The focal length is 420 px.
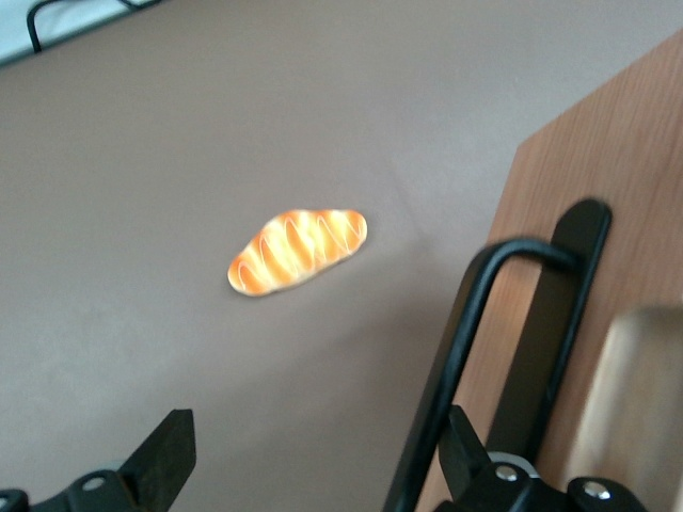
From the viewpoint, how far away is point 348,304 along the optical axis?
1.298 feet

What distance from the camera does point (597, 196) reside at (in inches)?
6.55

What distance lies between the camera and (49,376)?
1.252 ft

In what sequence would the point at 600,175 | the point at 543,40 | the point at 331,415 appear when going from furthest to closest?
the point at 543,40, the point at 331,415, the point at 600,175

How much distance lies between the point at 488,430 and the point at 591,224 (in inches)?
3.59

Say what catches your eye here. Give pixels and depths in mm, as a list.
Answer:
- thin black handle [454,349]: 141 mm

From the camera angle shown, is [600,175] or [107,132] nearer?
[600,175]

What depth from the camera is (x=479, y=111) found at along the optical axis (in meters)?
0.414

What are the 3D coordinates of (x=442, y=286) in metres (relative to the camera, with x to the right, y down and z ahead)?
(0.095, 0.024, 0.401)

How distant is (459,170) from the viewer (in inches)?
16.11

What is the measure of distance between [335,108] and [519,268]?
0.925ft

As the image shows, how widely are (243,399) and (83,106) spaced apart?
323mm

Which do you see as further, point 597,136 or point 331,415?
point 331,415

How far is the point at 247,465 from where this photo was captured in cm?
38.3

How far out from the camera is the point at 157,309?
0.388 meters

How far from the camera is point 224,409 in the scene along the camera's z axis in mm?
385

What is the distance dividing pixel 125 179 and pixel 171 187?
45 mm

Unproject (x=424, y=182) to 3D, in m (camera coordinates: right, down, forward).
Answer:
(0.078, -0.078, 0.407)
